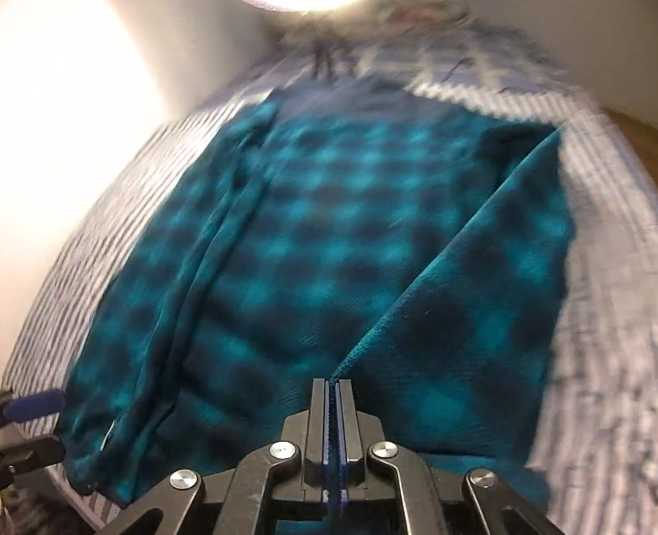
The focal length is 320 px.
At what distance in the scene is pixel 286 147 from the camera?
0.406m

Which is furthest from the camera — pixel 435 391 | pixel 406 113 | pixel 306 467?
pixel 406 113

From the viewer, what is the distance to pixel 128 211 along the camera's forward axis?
1.600 feet

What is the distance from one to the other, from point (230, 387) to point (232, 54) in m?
1.073

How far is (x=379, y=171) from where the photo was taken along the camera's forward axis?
342 millimetres

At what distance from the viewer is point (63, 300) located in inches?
15.38

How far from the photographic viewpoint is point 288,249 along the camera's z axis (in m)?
0.295

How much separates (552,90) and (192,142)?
0.771m

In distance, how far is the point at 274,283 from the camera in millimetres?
274

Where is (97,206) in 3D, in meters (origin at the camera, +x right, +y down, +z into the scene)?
(-0.507, -0.147, 0.551)

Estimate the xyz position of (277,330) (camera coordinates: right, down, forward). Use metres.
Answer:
(-0.041, 0.050, 0.246)

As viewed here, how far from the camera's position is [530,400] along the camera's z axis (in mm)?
173

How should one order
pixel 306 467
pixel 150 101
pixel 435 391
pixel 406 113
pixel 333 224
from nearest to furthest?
pixel 306 467 → pixel 435 391 → pixel 333 224 → pixel 406 113 → pixel 150 101

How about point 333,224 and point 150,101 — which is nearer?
point 333,224

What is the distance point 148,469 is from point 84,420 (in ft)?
0.348

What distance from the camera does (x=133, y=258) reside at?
0.340 m

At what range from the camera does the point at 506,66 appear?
0.589 m

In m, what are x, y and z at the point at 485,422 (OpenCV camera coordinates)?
(0.101, 0.096, 0.165)

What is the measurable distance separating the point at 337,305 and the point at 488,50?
0.937 m

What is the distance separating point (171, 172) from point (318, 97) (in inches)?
11.92

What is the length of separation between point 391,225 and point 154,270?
0.260m

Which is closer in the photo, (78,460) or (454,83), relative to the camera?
(78,460)
